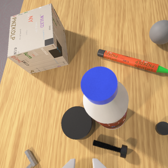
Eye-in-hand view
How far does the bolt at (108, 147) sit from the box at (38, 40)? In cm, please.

22.1 cm

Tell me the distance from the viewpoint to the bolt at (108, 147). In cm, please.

23.3 cm

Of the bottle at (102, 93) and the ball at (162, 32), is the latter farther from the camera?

yep

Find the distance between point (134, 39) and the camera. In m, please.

0.306 m

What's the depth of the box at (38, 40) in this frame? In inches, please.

10.4 in

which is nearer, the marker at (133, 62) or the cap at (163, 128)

the cap

